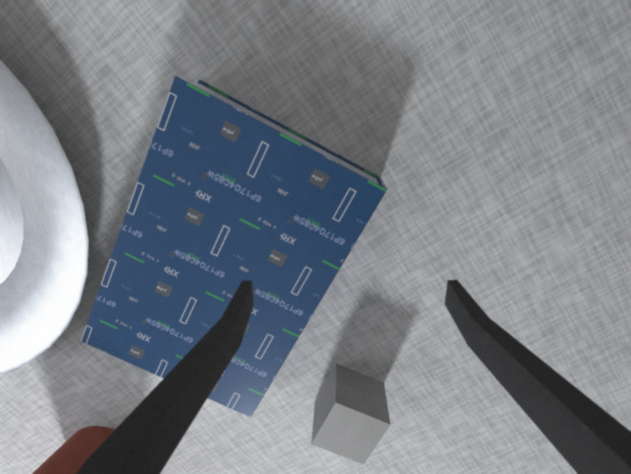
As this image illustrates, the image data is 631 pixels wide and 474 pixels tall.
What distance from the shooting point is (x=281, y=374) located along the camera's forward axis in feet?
0.94

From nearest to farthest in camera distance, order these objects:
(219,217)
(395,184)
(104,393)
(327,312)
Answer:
(219,217) → (395,184) → (327,312) → (104,393)

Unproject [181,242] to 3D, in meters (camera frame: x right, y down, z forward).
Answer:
(-0.075, 0.003, 0.218)

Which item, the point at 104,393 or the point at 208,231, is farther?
the point at 104,393

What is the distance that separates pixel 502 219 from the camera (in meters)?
0.24

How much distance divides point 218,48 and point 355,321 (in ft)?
0.62

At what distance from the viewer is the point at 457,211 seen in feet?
0.78

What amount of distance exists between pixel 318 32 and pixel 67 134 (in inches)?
6.42

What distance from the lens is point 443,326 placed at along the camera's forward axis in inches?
10.41

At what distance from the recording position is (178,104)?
19.3cm

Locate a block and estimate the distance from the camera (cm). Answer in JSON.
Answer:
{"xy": [350, 414], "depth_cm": 24.6}

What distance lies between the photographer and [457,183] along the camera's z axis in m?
0.23

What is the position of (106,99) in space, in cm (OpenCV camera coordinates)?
(-12.4, -8.1, 22.8)

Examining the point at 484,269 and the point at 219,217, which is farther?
the point at 484,269

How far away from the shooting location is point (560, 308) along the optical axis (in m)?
0.26

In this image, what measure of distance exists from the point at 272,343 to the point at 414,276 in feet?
0.33

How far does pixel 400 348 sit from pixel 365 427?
0.188 ft

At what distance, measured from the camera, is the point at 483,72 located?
0.21 metres

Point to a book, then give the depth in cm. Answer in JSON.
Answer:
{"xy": [224, 233], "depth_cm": 21.4}
